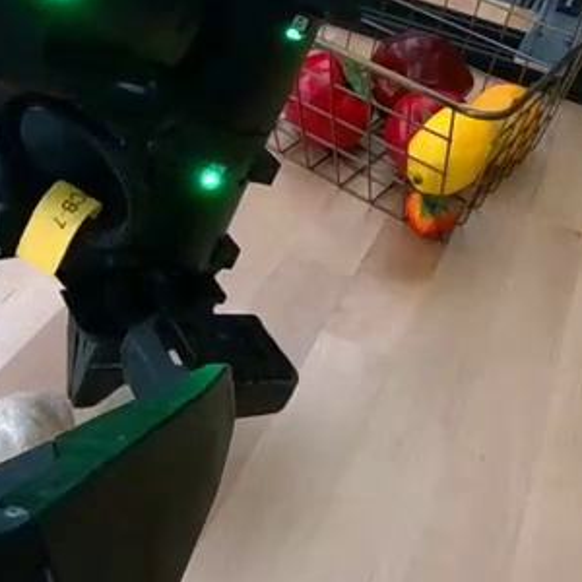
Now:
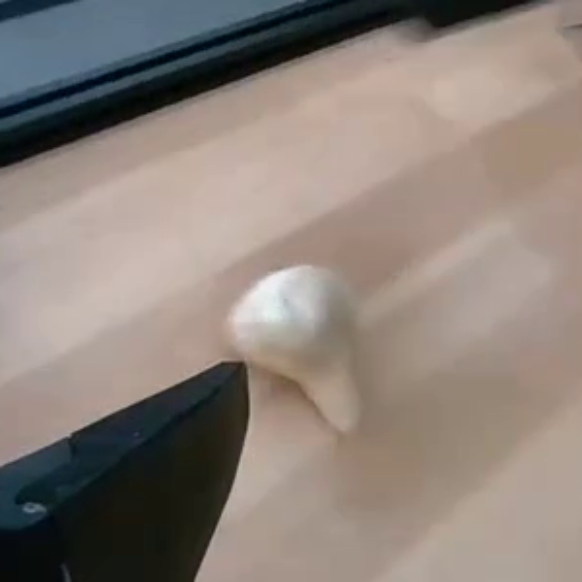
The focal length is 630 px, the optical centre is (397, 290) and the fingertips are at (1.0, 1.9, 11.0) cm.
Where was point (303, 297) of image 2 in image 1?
[8, 420]
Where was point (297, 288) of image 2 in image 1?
[3, 414]
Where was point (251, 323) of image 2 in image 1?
out of view
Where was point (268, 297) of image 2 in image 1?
out of view
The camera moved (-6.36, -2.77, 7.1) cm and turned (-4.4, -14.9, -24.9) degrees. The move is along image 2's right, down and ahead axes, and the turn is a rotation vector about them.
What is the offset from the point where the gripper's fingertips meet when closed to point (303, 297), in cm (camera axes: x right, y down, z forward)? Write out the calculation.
Match in image 1: (8, 420)
Lens distortion: small
Corrected for the turn = (8, 420) rotated by (4.4, 14.9, 24.9) degrees = (198, 238)
Parallax in x = 198 - 303 = -105 px
Pixels from centre = 198 - 397 = -199 px
Depth = (focal length * move right - pixels from centre * move ahead) / parallax = (630 * (-6.36) - (-199) * 7.1) / (-105) = (-4006.8 - (-1412.9)) / (-105) = -2593.9 / (-105) = 24.7 cm
Right of the camera = (x - centre x) * depth / focal length = (303 - 397) * 24.7 / 630 = -3.7 cm
Down from the camera = (y - centre y) * depth / focal length = (297 - 290) * 24.7 / 630 = 0.3 cm
From the fingertips = (right, down, depth) - fingertips = (-3.7, 0.3, 24.7) - (1.0, 1.9, 11.0) = (-4.7, -1.6, 13.7) cm
Between the fingers? no
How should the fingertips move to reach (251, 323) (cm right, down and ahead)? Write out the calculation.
Match in image 1: out of view, so can't triangulate
Depth: about 23.4 cm
Right of the camera = (x - centre x) * depth / focal length = (251 - 397) * 23.4 / 630 = -5.4 cm
Down from the camera = (y - centre y) * depth / focal length = (323 - 290) * 23.4 / 630 = 1.2 cm
From the fingertips = (right, down, depth) - fingertips = (-5.4, 1.2, 23.4) - (1.0, 1.9, 11.0) = (-6.4, -0.7, 12.4) cm
Between the fingers? no
